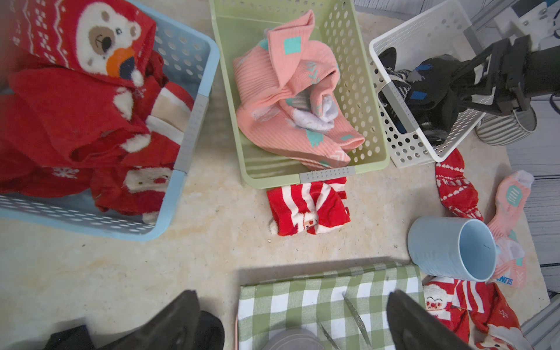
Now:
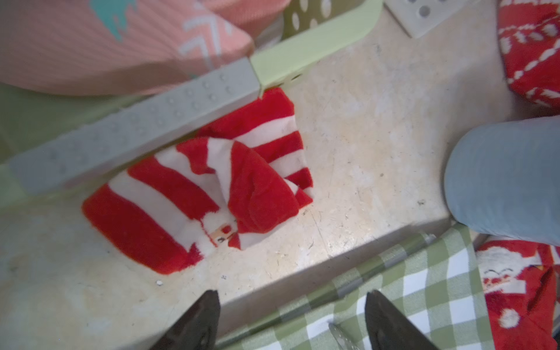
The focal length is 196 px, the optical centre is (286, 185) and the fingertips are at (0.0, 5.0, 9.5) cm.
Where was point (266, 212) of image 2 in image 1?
[335, 218]
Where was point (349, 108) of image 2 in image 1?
[366, 188]
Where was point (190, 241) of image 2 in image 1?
[296, 222]
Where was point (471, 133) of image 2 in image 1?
[422, 218]
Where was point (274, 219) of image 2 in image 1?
[336, 223]
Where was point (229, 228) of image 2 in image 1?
[312, 222]
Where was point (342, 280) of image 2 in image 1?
[354, 269]
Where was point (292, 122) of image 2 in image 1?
[343, 186]
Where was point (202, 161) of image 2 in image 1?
[316, 190]
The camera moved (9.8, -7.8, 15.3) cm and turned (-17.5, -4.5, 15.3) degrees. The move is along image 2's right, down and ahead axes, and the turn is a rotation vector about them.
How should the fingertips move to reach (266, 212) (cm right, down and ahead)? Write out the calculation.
Same point in image 1: (335, 218)
Lens distortion: small
Corrected for the turn = (335, 218) rotated by (17.5, 4.5, -15.3) degrees = (351, 142)
Parallax in x = 351 − 266 = 85 px
Pixels from centre = 351 − 286 = 65 px
Depth = (focal length × move right − pixels from centre × move ahead) ÷ parallax = (196 × 9.8 − 65 × 15.3) ÷ 85 = (1920.8 − 994.5) ÷ 85 = 926.3 ÷ 85 = 10.9 cm
Right of the camera = (x − centre x) × depth ÷ focal length = (266 − 286) × 10.9 ÷ 196 = -1.1 cm
Down from the camera = (y − centre y) × depth ÷ focal length = (212 − 185) × 10.9 ÷ 196 = 1.5 cm
From the fingertips = (right, down, depth) − fingertips = (-1.1, 1.5, 10.9) − (0.0, 5.0, 9.5) = (-1.1, -3.5, 1.4) cm
Between the fingers? no
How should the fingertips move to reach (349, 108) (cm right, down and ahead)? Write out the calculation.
Same point in image 1: (366, 188)
Lens distortion: small, but non-square pixels can throw off triangulation
Depth ≈ 16.5 cm
Right of the camera ≈ 5.3 cm
Down from the camera ≈ -6.0 cm
From the fingertips = (right, down, depth) − fingertips = (5.3, -6.0, 16.5) − (0.0, 5.0, 9.5) = (5.3, -11.0, 7.0) cm
Between the fingers? no
